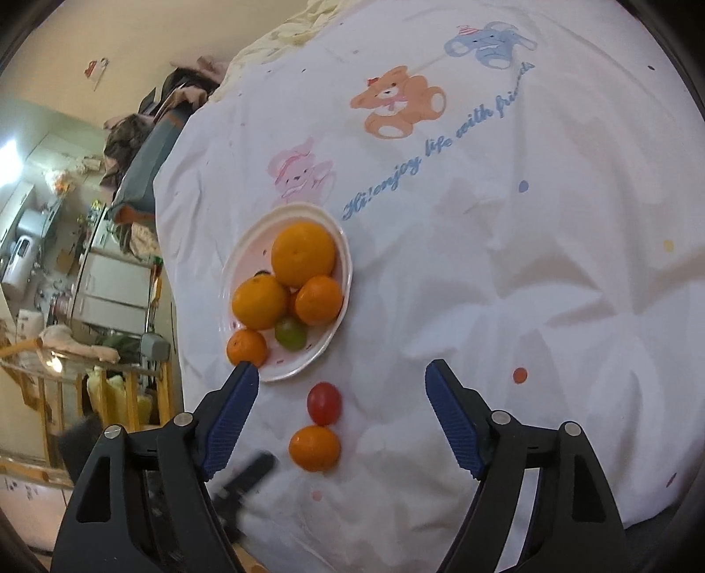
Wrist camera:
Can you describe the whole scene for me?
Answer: A robot gripper hangs over a white cloth printed with cartoon animals and blue lettering. A plate holds several orange fruits and a small green one, with a red fruit and another orange one lying beside it. A cluttered room with wooden rails and shelving shows in the background on the left.
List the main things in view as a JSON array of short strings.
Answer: ["white printed cloth", "plate", "orange round fruits", "small green fruit", "small red fruit", "black gripper fingers", "wooden railing"]
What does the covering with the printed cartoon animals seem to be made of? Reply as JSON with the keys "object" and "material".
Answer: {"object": "covering with printed cartoon animals", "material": "fabric"}
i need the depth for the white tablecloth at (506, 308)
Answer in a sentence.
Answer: I'd estimate 6.4in.
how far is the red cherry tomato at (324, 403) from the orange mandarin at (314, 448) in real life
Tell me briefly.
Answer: Somewhere around 1.6in.
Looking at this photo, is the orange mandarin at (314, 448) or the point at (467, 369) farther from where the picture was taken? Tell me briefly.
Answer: The orange mandarin at (314, 448), by depth.
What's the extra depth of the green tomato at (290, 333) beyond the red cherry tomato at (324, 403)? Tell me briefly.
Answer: About 1.5in further away.
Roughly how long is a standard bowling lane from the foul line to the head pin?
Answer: About 18 metres (60 feet)
